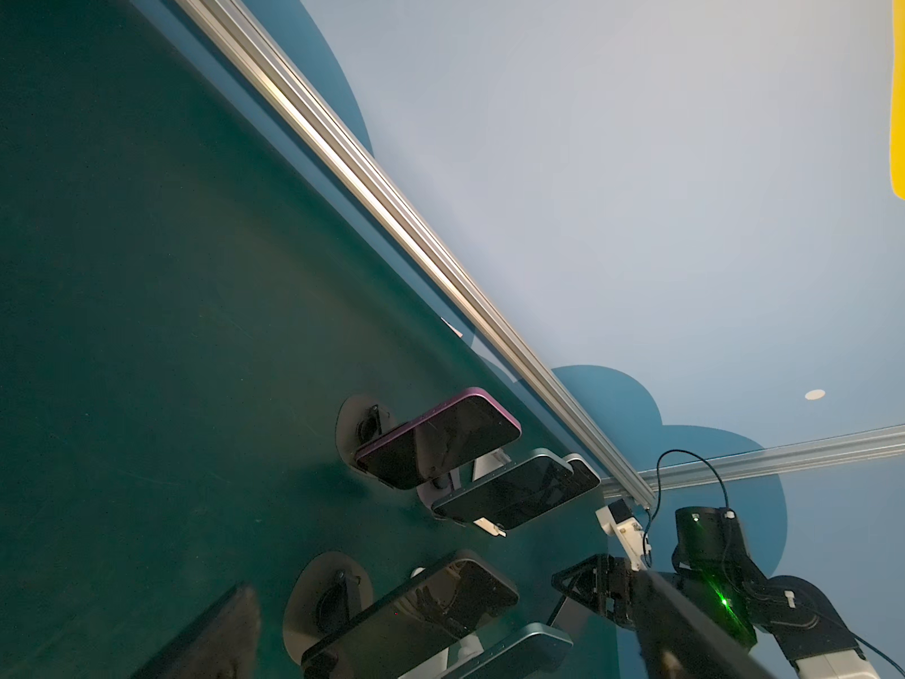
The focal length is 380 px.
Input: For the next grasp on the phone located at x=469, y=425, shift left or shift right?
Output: Right
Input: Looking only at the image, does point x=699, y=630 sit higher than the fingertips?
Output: No
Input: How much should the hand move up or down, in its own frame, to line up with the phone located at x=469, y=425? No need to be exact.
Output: Down by 9 cm
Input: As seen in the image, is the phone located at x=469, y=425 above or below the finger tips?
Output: Above
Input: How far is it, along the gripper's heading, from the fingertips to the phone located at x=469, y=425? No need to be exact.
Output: 20 cm
